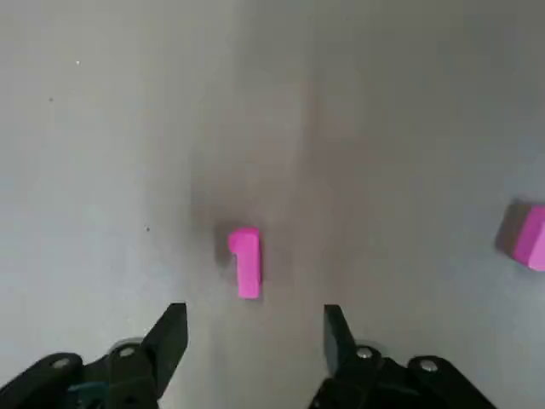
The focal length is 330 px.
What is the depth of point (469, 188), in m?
0.179
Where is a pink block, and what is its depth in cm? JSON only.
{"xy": [529, 253], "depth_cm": 17.4}
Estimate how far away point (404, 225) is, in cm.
18.4
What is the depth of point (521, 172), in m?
0.176
